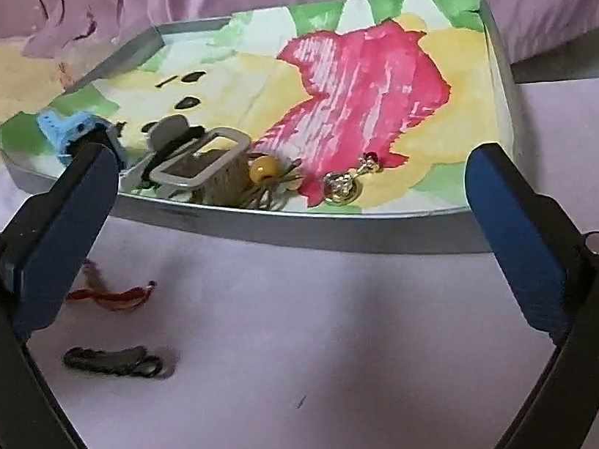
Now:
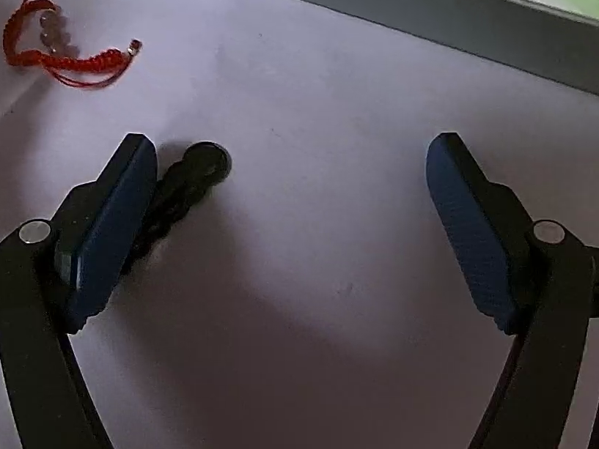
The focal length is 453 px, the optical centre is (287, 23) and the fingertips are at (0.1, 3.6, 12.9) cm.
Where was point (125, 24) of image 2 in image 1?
[142, 271]
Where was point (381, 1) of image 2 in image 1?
[301, 235]
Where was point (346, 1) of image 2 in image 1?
[279, 239]
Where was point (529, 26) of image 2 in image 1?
[404, 228]
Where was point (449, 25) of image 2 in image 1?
[344, 239]
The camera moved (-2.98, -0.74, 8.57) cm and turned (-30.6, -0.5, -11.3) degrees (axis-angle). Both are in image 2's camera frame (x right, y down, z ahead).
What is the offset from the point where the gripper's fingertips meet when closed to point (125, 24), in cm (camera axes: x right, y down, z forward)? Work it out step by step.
In image 1: (142, 271)
Lens distortion: too large to triangulate
Depth ~ 15.6 cm
Right of the camera ~ -5.8 cm
Down from the camera ~ 0.0 cm
Offset = (right, down, depth) - fingertips = (-5.8, 0.0, 15.6) - (0.1, 3.6, 12.9) = (-5.9, -3.6, 2.7) cm
Would closing now pinch that exact spot? no
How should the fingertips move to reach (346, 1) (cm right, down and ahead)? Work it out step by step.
In image 1: (279, 239)
Lens distortion: noticeable, but triangulation still works here
With the camera's turn undone = (279, 239) rotated by (30.6, 0.5, 11.3) degrees = (268, -21)
Parallax in x = 268 - 346 = -78 px
Pixels from centre = 268 - 287 = -19 px
Depth = (focal length * move right - pixels from centre * move ahead) / parallax = (453 * (-2.98) - (-19) * 8.57) / (-78) = (-1349.94 - (-162.83)) / (-78) = -1187.11 / (-78) = 15.2 cm
Right of the camera = (x - centre x) * depth / focal length = (346 - 287) * 15.2 / 453 = 2.0 cm
Down from the camera = (y - centre y) * depth / focal length = (1 - 23) * 15.2 / 453 = -0.7 cm
Offset = (right, down, depth) - fingertips = (2.0, -0.7, 15.2) - (0.1, 3.6, 12.9) = (1.9, -4.3, 2.3) cm
Would closing now pinch that exact spot? no
